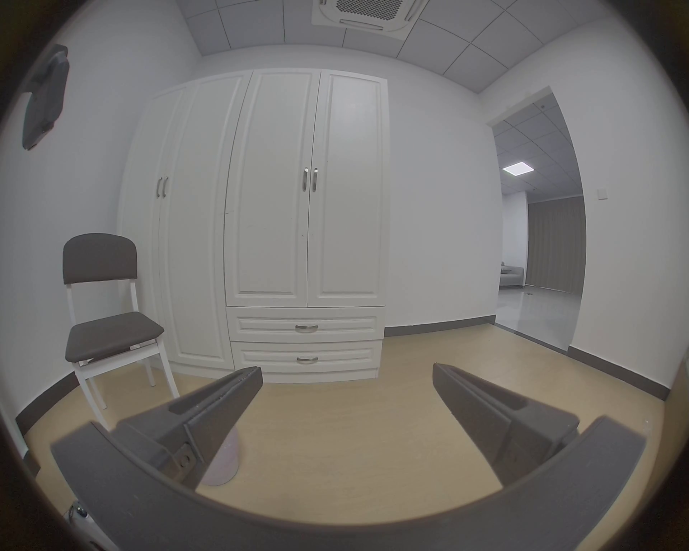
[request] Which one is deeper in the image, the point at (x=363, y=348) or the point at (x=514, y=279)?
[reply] point at (x=514, y=279)
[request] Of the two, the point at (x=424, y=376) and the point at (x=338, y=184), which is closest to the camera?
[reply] point at (x=338, y=184)
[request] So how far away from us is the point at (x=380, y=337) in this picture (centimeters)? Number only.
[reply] 95.6
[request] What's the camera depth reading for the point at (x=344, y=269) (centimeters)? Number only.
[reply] 88.6
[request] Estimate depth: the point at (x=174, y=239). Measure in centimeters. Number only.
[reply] 71.6
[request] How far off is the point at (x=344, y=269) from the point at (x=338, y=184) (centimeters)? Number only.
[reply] 40.6
